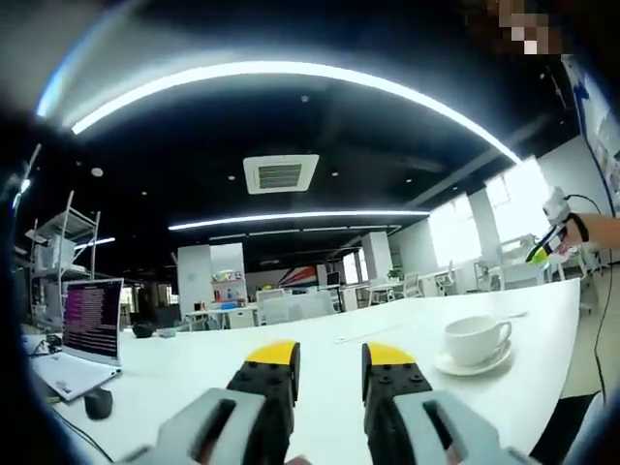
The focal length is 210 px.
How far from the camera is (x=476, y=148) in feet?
8.599

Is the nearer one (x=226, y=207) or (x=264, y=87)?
(x=264, y=87)

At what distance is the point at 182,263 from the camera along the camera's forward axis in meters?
4.010

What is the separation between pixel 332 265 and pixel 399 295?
77.73 inches

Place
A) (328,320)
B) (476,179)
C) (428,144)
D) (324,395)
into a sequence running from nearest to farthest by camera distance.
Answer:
(324,395), (328,320), (428,144), (476,179)

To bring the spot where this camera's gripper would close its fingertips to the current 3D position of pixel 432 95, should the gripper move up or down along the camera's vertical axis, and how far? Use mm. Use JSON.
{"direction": "up", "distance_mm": 1736}

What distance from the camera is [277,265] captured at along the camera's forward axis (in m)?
5.301

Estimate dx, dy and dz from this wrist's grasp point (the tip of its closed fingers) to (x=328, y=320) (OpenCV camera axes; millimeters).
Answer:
(30, 308, 863)

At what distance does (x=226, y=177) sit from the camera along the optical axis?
2745 millimetres

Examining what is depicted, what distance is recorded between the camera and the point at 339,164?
9.739 feet

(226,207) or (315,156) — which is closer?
(315,156)

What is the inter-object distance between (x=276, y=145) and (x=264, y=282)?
11.814 ft

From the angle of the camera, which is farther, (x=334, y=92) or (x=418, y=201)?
(x=418, y=201)

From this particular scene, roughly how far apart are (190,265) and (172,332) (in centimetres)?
401.0

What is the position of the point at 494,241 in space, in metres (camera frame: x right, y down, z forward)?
(3.864, -0.161, 3.424)

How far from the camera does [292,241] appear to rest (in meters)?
5.367

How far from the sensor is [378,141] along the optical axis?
8.424 feet

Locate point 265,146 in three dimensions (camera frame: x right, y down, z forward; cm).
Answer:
(-75.0, -133.1, 235.9)

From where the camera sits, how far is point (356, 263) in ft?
17.570

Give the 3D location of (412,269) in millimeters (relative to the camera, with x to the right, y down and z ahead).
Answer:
(2558, 605, 5496)

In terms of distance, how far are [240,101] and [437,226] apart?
538.5 centimetres

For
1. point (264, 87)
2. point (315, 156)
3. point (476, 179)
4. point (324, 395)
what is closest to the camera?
point (324, 395)

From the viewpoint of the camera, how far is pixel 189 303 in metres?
3.763

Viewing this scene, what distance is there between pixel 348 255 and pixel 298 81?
4.437m

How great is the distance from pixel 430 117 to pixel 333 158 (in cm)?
156.7

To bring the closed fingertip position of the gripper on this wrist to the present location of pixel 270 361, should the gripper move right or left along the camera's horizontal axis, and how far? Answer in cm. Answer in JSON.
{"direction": "left", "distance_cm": 2.2}

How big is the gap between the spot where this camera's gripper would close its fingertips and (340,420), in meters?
0.178
